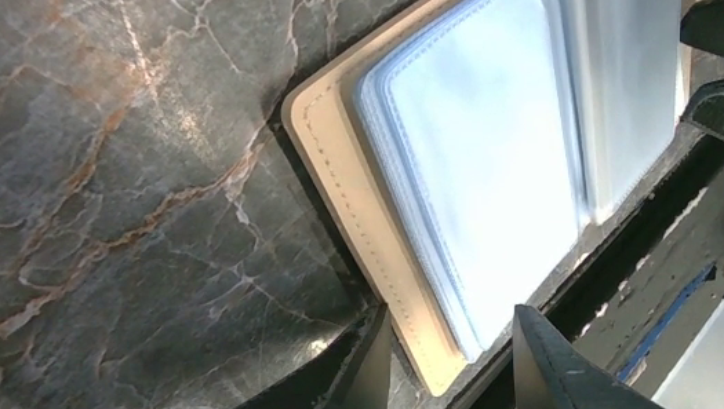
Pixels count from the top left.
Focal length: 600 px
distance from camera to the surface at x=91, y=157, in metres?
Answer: Around 0.103 m
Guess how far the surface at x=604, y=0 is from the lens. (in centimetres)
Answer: Around 16.2 cm
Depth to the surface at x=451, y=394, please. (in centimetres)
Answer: Around 19.1 cm
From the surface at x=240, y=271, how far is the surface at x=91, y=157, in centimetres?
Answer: Around 3.6 cm
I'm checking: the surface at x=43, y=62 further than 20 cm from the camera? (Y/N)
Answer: N
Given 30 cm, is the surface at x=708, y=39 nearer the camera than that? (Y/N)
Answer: Y
